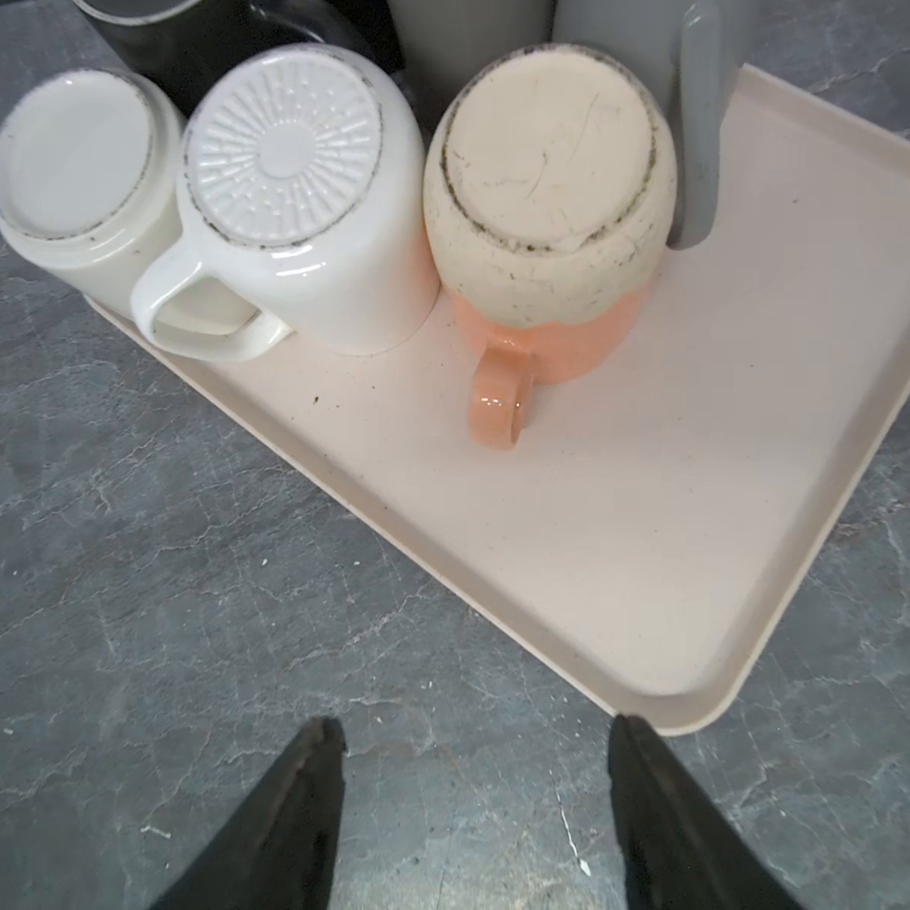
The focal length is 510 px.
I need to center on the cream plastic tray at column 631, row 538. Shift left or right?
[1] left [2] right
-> [2]
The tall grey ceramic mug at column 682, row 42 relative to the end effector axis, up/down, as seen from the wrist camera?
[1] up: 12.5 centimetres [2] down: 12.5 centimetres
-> [1]
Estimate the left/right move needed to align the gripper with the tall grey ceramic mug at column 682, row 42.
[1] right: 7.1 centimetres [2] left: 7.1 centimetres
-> [1]
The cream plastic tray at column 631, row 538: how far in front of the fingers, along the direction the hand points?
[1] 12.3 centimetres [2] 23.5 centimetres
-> [1]
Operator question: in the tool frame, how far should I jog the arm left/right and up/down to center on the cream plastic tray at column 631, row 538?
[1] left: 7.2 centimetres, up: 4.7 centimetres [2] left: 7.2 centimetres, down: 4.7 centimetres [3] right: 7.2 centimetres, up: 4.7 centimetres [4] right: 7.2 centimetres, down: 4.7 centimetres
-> [4]
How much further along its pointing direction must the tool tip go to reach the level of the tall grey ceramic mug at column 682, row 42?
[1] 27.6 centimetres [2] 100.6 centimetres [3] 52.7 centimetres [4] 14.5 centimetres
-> [4]
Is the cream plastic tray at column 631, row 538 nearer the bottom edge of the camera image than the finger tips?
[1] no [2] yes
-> [1]
